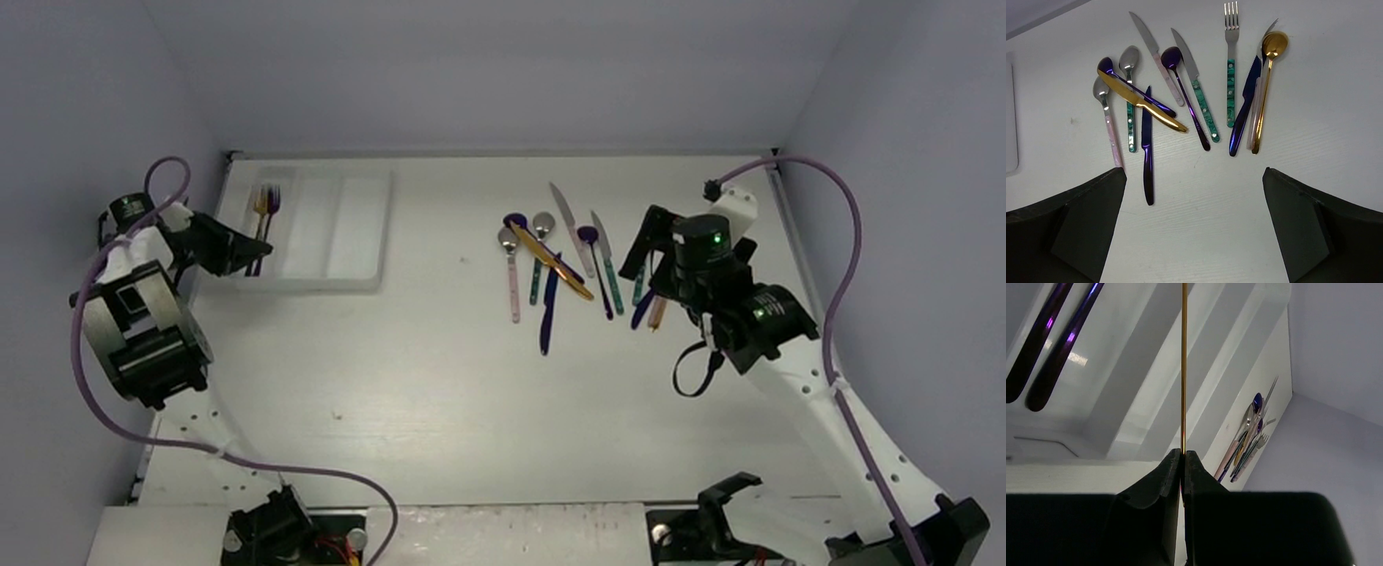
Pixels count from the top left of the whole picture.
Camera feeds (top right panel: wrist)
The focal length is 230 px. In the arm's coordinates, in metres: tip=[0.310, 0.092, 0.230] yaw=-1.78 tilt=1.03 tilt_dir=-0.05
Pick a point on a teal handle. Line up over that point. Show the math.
Teal handle: at (1230, 71)
Spot straight below the gripper: (1232, 174)
Error right in the image ≈ 0.003 m
Error up in the image ≈ 0.169 m
Image right, in the arm's axes = (cos(yaw), sin(yaw)) = (cos(-1.78), sin(-1.78)) = (-0.208, -0.978)
Image up, in the arm's axes = (-sin(yaw), cos(yaw)) = (0.978, -0.208)
Move = error right × image right + error up × image up = 0.003 × (-0.208, -0.978) + 0.169 × (0.978, -0.208) = (0.165, -0.038) m
Goal = tip + move = (0.310, 0.092) + (0.165, -0.038) = (0.475, 0.054) m
Distance to move = √(0.165² + (-0.038)²) = 0.169 m
Lined up before the move (within 0.02 m)? 0.169 ≥ 0.02, so no
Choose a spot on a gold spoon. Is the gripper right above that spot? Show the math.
Gold spoon: at (1268, 77)
Spot straight below the gripper: (1232, 174)
Error right in the image ≈ 0.062 m
Error up in the image ≈ 0.152 m
Image right, in the arm's axes = (cos(yaw), sin(yaw)) = (cos(-1.78), sin(-1.78)) = (-0.208, -0.978)
Image up, in the arm's axes = (-sin(yaw), cos(yaw)) = (0.978, -0.208)
Move = error right × image right + error up × image up = 0.062 × (-0.208, -0.978) + 0.152 × (0.978, -0.208) = (0.136, -0.092) m
Goal = tip + move = (0.310, 0.092) + (0.136, -0.092) = (0.446, 0.000) m
Distance to move = √(0.136² + (-0.092)²) = 0.164 m
Lined up (within 0.02 m)? 0.164 ≥ 0.02, so no
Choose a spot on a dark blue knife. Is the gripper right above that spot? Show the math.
Dark blue knife: at (1147, 153)
Spot straight below the gripper: (1232, 174)
Error right in the image ≈ -0.147 m
Error up in the image ≈ 0.036 m
Image right, in the arm's axes = (cos(yaw), sin(yaw)) = (cos(-1.78), sin(-1.78)) = (-0.208, -0.978)
Image up, in the arm's axes = (-sin(yaw), cos(yaw)) = (0.978, -0.208)
Move = error right × image right + error up × image up = -0.147 × (-0.208, -0.978) + 0.036 × (0.978, -0.208) = (0.066, 0.136) m
Goal = tip + move = (0.310, 0.092) + (0.066, 0.136) = (0.376, 0.228) m
Distance to move = √(0.066² + 0.136²) = 0.151 m
Lined up (within 0.02 m)? 0.151 ≥ 0.02, so no
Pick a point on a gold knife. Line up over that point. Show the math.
Gold knife: at (1141, 106)
Spot straight below the gripper: (1232, 174)
Error right in the image ≈ -0.158 m
Error up in the image ≈ 0.122 m
Image right, in the arm's axes = (cos(yaw), sin(yaw)) = (cos(-1.78), sin(-1.78)) = (-0.208, -0.978)
Image up, in the arm's axes = (-sin(yaw), cos(yaw)) = (0.978, -0.208)
Move = error right × image right + error up × image up = -0.158 × (-0.208, -0.978) + 0.122 × (0.978, -0.208) = (0.152, 0.129) m
Goal = tip + move = (0.310, 0.092) + (0.152, 0.129) = (0.462, 0.221) m
Distance to move = √(0.152² + 0.129²) = 0.199 m
Lined up before the move (within 0.02 m)? 0.199 ≥ 0.02, so no
